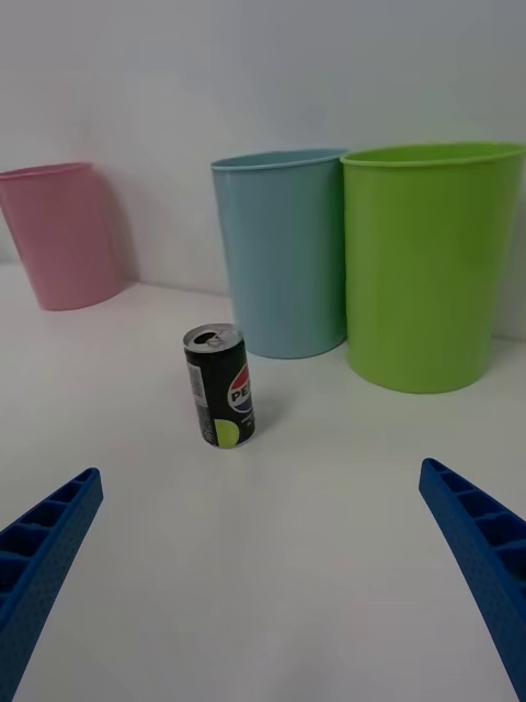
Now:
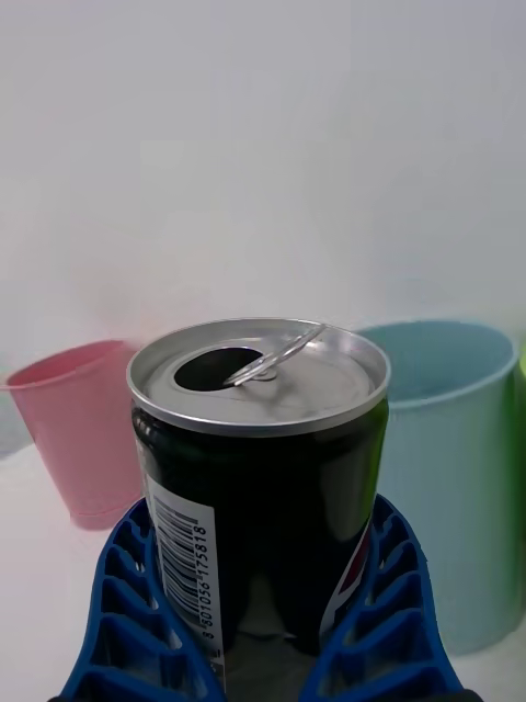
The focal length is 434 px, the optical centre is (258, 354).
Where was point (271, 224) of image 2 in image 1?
[215, 65]
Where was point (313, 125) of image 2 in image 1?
out of view
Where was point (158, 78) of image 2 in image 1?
out of view
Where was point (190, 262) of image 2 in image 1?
[151, 94]
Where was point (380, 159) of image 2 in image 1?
[295, 18]
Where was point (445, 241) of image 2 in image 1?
[331, 90]
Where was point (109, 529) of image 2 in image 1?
[68, 312]
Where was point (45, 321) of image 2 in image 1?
[20, 145]
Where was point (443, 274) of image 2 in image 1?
[327, 117]
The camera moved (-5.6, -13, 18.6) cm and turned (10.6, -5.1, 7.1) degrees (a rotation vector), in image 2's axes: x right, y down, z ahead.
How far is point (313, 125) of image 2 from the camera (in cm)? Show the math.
Match in image 1: out of view, so can't triangulate
Estimated depth ≈ 37.6 cm
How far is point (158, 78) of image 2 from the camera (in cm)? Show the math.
Match in image 1: out of view, so can't triangulate
Estimated depth ≈ 43.5 cm
